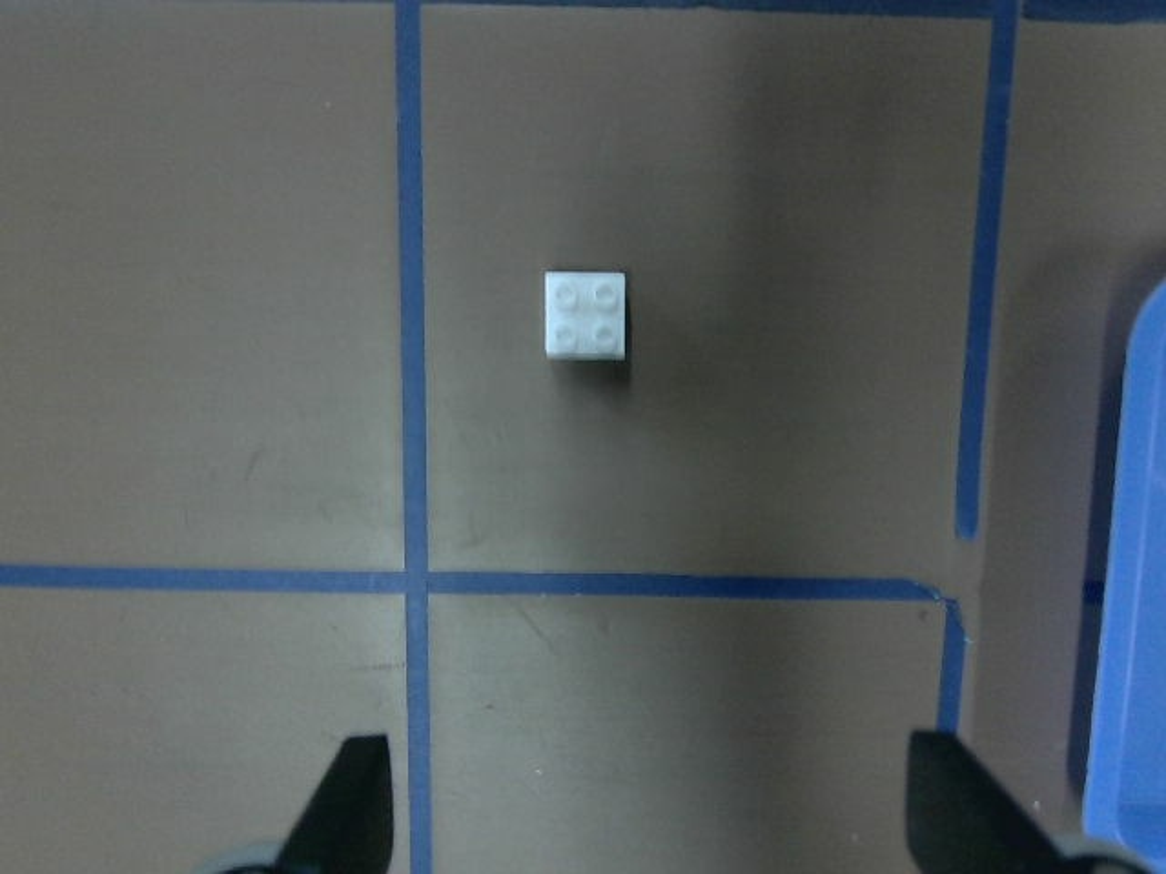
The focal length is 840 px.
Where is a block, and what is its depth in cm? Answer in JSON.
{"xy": [585, 301], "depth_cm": 34.0}
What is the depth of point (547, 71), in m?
0.348
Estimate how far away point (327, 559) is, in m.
0.377
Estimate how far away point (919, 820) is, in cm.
14.0
